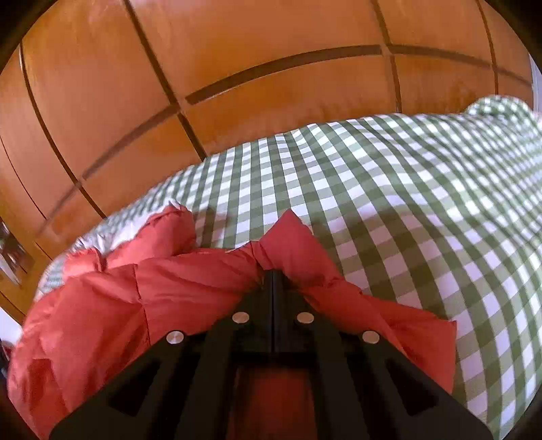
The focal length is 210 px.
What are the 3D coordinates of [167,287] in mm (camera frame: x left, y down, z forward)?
(69, 41, 126)

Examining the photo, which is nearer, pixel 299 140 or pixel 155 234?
pixel 155 234

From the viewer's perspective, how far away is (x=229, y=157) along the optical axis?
0.34m

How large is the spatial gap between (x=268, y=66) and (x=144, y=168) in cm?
31.8

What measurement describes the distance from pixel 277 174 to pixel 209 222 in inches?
4.04

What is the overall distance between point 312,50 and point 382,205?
268 mm

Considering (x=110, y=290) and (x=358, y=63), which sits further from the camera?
(x=358, y=63)

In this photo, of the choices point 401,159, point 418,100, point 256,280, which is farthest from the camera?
point 418,100

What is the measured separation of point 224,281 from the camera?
128 millimetres

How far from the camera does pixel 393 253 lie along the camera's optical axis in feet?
0.44

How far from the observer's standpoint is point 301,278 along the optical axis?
123 millimetres

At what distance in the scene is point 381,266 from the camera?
0.437ft

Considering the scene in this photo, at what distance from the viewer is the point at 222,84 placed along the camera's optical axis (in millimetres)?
278

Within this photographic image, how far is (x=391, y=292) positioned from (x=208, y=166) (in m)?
0.33

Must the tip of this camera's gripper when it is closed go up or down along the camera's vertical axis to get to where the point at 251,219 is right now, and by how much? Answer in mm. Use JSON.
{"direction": "up", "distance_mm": 45}

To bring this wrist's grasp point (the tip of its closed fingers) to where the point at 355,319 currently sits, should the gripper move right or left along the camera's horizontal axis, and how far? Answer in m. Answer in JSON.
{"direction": "right", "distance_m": 0.041}

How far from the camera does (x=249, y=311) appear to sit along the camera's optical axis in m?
0.09

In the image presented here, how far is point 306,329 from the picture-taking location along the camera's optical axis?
2.91 inches

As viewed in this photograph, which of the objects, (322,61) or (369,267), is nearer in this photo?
(369,267)

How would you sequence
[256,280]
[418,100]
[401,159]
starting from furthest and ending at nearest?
1. [418,100]
2. [401,159]
3. [256,280]

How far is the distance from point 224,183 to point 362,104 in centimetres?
27.4

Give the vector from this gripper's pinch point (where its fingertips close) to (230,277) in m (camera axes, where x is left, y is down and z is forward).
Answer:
(0.027, -0.005, 0.000)

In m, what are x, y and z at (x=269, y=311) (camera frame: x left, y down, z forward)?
(0.001, 0.037, 0.087)

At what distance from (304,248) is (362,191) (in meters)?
0.10

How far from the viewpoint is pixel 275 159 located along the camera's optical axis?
0.28 meters

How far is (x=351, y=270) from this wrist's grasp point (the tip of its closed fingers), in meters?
0.06

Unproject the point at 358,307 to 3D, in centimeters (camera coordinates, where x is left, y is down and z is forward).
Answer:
(-4.6, 4.2, 9.9)
